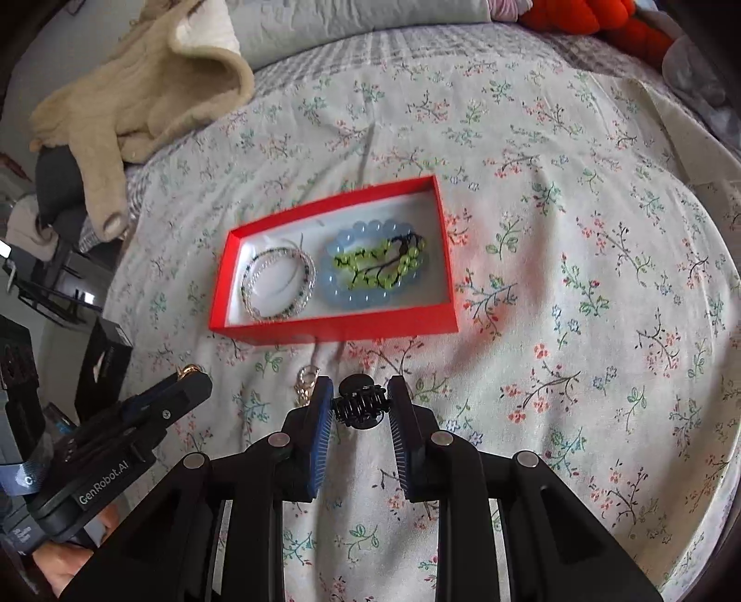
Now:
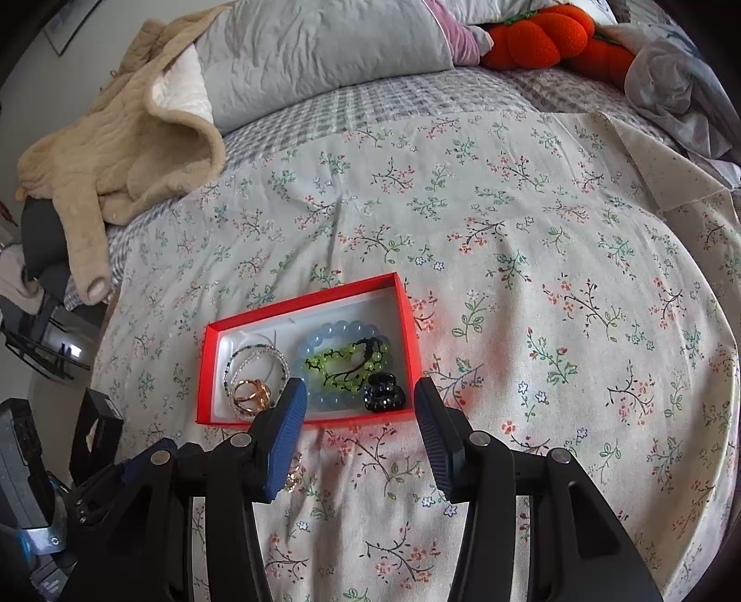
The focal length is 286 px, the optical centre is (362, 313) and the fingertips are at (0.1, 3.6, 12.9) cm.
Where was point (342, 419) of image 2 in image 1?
[374, 312]
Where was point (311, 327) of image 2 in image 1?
[342, 228]
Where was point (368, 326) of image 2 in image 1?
[404, 225]
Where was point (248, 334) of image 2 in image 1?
[272, 239]
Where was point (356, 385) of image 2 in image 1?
[390, 280]
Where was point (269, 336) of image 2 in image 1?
[294, 240]
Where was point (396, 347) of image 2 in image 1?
[432, 248]
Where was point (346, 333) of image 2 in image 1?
[380, 234]
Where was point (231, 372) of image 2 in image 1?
[250, 275]
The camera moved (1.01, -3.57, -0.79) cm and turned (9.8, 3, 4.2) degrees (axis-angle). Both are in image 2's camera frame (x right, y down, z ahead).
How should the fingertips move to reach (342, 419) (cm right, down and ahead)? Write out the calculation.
In image 1: (374, 312)
Lens distortion: too large to triangulate
Depth by eye ~ 15.8 cm
Right of the camera ~ -1.1 cm
Down from the camera ~ 6.2 cm
Offset = (right, down, depth) - fingertips = (-1.1, 6.2, 15.8) - (0.1, 3.6, 12.9) = (-1.2, 2.6, 2.9) cm
Is that point where the fingertips would close? no
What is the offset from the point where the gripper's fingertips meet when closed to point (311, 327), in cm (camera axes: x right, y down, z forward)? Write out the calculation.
In image 1: (342, 228)
Lens distortion: small
With the camera's turn undone = (342, 228) rotated by (-9.8, -3, -4.2) degrees = (324, 281)
Disparity in y = 281 - 327 = -46 px
Pixels from centre = 281 - 313 = -32 px
Depth = (focal length * move down - pixels from centre * move ahead) / disparity = (286 * (-3.57) - (-32) * (-0.79)) / (-46) = (-1021.02 - 25.28) / (-46) = -1046.3 / (-46) = 22.7 cm
Right of the camera = (x - centre x) * depth / focal length = (311 - 362) * 22.7 / 286 = -4.0 cm
Down from the camera = (y - centre y) * depth / focal length = (327 - 313) * 22.7 / 286 = 1.1 cm
Offset = (right, down, depth) - fingertips = (-4.0, 1.1, 22.7) - (0.1, 3.6, 12.9) = (-4.1, -2.5, 9.8) cm
Is that point where the fingertips would close? no
